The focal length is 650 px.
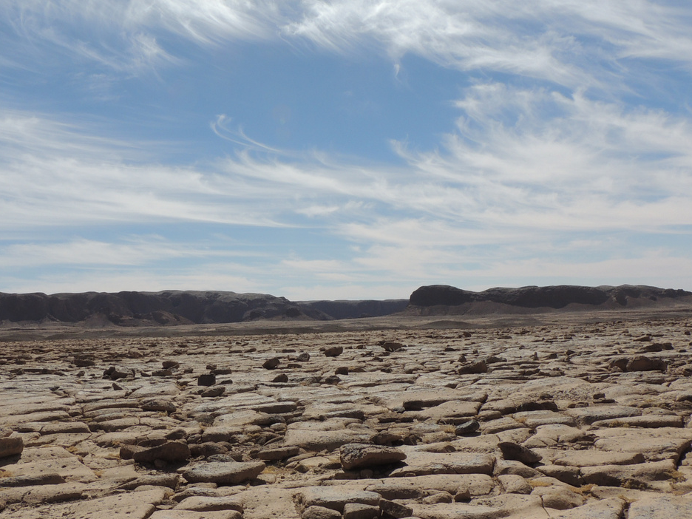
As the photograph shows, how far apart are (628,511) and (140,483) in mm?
3611

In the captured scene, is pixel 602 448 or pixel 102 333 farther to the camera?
pixel 102 333

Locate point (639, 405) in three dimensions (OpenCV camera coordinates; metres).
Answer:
(3.42, 1.73, 7.86)

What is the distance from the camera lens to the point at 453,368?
12.6m

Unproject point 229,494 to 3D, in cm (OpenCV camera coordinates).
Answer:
(-90, 182, 484)

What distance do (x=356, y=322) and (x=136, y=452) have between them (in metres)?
61.7

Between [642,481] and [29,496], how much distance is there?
4.67m

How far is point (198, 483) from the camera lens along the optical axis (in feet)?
17.1

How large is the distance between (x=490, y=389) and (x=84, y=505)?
21.3 feet

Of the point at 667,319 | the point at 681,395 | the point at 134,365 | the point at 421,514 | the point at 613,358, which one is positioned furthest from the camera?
the point at 667,319

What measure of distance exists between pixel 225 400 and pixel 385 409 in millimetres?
2497

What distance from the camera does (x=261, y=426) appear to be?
294 inches

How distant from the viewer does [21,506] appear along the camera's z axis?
15.1 feet

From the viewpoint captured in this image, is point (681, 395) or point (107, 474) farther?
point (681, 395)

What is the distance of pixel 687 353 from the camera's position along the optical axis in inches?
519

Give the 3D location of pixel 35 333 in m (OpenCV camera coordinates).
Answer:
(-27.65, 6.56, 55.00)

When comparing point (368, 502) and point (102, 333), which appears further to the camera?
point (102, 333)

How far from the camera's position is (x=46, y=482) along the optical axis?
517 cm

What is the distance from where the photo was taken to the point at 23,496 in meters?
4.78

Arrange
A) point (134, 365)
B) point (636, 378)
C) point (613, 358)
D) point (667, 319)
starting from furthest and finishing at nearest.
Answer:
point (667, 319)
point (134, 365)
point (613, 358)
point (636, 378)

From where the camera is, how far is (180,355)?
19.3 metres

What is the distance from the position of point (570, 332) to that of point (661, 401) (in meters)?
20.5

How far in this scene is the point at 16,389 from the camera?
426 inches
